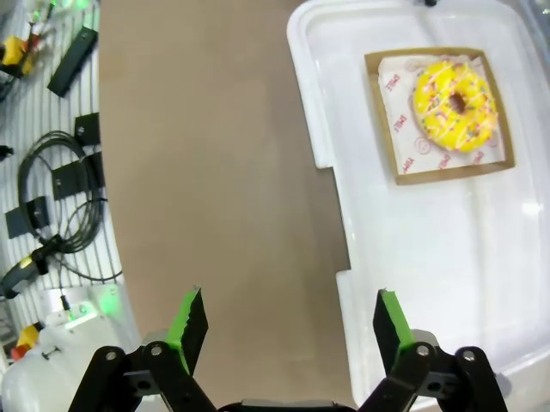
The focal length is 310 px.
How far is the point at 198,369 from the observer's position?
32.9cm

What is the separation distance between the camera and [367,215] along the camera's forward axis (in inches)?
11.50

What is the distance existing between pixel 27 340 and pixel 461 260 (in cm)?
78.4

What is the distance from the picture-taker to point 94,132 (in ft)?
1.551

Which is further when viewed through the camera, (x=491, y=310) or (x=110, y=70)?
(x=110, y=70)

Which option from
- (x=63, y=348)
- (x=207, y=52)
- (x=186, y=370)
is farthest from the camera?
(x=63, y=348)

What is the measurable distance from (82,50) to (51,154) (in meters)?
0.216

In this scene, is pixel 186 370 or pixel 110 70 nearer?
pixel 186 370

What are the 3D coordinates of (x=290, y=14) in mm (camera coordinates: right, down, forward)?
(15, -223, 299)

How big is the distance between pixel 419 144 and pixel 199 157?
0.227 m

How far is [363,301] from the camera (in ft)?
0.961

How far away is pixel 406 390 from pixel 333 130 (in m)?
0.256

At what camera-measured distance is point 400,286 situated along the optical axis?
29.1 cm

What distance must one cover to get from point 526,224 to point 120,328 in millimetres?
631

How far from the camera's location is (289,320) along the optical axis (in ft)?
1.033

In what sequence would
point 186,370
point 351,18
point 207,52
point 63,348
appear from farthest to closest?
1. point 63,348
2. point 207,52
3. point 351,18
4. point 186,370

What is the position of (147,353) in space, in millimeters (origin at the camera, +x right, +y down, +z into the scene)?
(-44, 47, 92)

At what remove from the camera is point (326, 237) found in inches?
12.08

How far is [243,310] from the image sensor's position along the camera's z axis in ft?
1.048

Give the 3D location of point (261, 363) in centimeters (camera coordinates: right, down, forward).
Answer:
(-1.7, 16.8, 32.0)

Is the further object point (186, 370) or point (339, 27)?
point (339, 27)

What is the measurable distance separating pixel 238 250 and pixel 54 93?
540mm

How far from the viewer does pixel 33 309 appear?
1.693 ft
